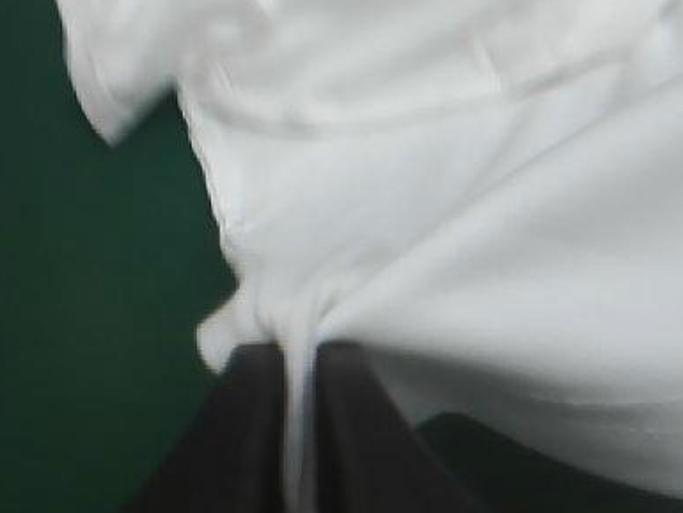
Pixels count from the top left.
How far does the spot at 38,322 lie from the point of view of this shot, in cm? 42.5 centimeters
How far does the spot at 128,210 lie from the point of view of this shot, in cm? 43.1 centimeters
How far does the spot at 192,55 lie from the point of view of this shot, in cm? 43.5 centimeters
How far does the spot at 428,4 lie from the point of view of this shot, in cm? 40.7 centimeters
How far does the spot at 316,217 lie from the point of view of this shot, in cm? 39.5 centimeters
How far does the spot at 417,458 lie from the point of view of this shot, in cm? 8.9 centimeters
